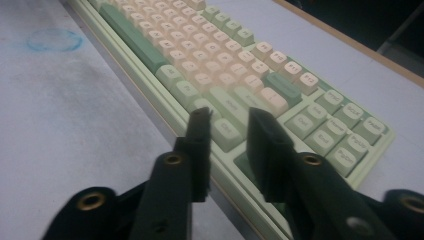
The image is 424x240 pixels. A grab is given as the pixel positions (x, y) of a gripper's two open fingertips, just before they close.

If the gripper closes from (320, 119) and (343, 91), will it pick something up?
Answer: Yes

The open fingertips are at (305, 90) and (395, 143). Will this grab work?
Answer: No

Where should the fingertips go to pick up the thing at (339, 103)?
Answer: [[334, 128], [358, 103]]

